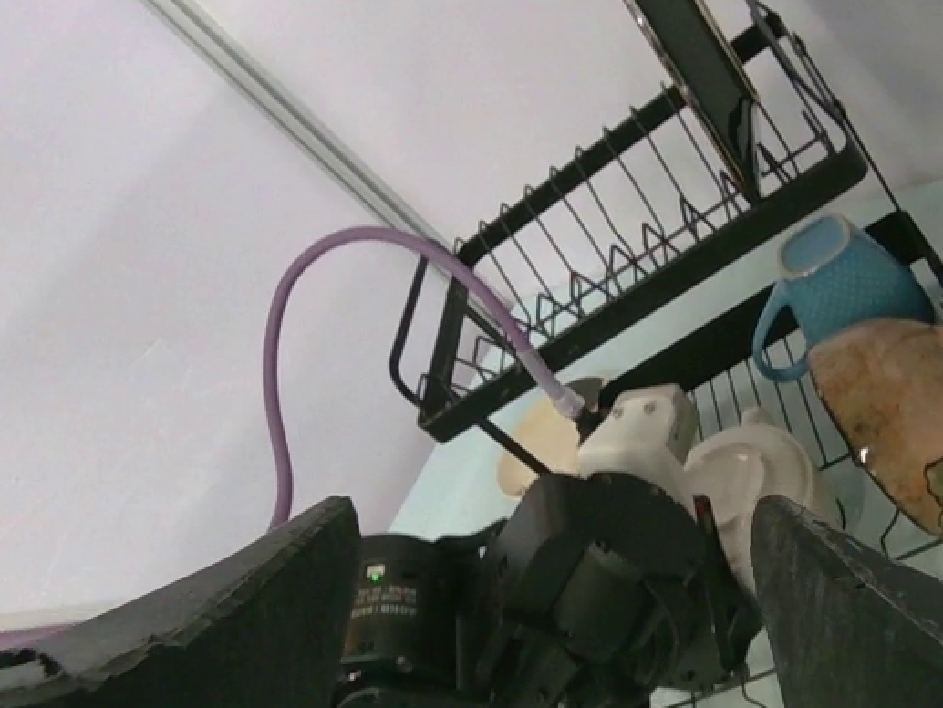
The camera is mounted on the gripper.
Q: Suppose a hand presses on the camera-view left side of the blue mug and shoves it sideways; will the blue mug go toward the gripper or away from the gripper?
A: Away from the gripper.
Q: Moving the blue mug the least distance sideways to touch a side border, which border, left or right, would it touch?
A: Right.
Q: Which way should the gripper drift, right or left, to bump into the brown bowl near (927,422)?
A: Right.
